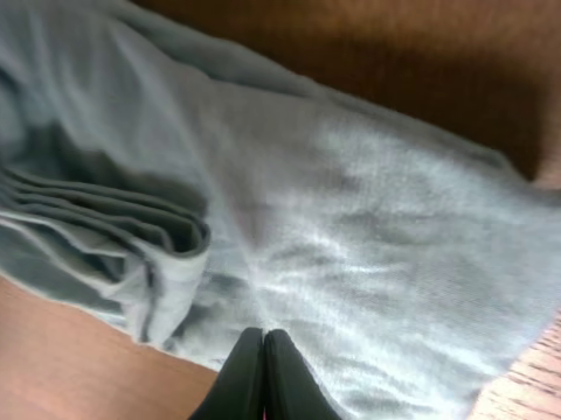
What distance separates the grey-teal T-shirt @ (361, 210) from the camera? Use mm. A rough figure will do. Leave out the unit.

128

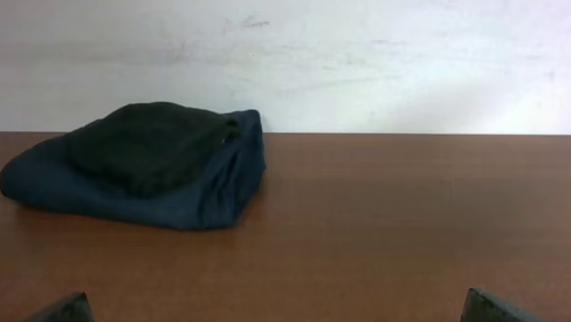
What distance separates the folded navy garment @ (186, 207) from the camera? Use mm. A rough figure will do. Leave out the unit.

385

